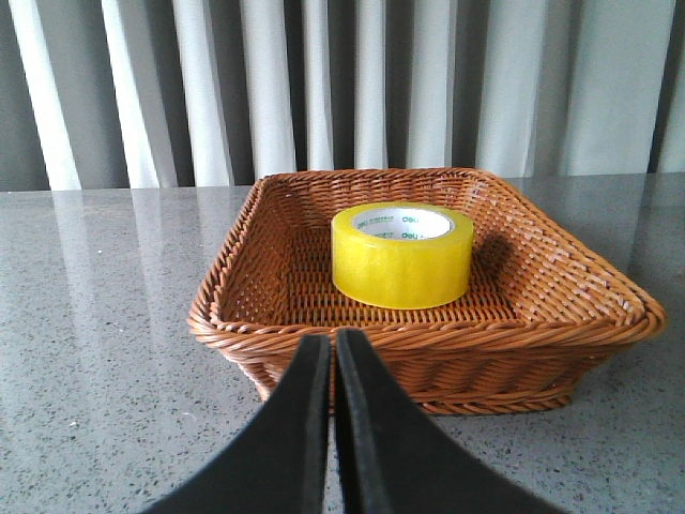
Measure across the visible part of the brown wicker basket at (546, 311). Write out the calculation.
True span ≈ 24.5 cm
Opposite edges: (199, 290), (642, 290)
Apparent span = 642 - 199 = 443 px
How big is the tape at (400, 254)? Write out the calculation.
True span ≈ 10.7 cm
Opposite edges: (332, 255), (470, 255)
Apparent span = 470 - 332 = 138 px
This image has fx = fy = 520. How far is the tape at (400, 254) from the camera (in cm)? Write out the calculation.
Depth = focal length × true span / apparent span = 520 × 10.7 / 138 = 40.3 cm
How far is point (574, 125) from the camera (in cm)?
77.5
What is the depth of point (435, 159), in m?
0.779
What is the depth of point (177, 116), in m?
0.772
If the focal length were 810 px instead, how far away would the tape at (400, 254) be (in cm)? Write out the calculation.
Depth = focal length × true span / apparent span = 810 × 10.7 / 138 = 62.8 cm
